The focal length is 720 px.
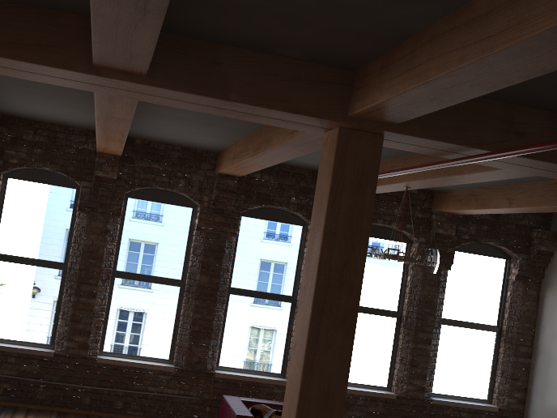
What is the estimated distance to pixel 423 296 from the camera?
9.60 m

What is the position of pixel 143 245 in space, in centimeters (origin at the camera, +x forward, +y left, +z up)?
(891, 169, -46)

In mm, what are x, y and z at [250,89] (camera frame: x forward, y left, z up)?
(4054, 159, 676)

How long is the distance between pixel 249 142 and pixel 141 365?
337 centimetres

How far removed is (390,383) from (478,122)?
596cm

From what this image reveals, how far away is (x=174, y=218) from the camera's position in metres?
9.01

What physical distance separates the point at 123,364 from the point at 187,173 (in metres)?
2.45

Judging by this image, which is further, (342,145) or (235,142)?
(235,142)

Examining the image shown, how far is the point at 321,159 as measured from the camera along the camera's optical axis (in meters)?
4.54

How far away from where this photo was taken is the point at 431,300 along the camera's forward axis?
963cm

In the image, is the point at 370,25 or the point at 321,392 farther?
the point at 321,392

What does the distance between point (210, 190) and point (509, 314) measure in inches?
175

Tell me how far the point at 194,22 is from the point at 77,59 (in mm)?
691

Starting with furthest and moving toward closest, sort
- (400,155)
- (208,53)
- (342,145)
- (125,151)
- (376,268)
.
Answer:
(376,268)
(125,151)
(400,155)
(342,145)
(208,53)

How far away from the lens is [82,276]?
854cm

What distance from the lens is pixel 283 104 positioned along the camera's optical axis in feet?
13.5

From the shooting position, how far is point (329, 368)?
4.27 metres

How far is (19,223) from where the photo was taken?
8.55m

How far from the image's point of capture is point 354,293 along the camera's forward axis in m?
4.31

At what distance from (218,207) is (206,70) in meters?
4.90

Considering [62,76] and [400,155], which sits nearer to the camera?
[62,76]

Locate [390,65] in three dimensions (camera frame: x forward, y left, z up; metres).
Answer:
(3.65, -0.56, 0.72)

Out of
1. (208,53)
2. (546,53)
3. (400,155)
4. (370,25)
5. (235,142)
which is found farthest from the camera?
(235,142)
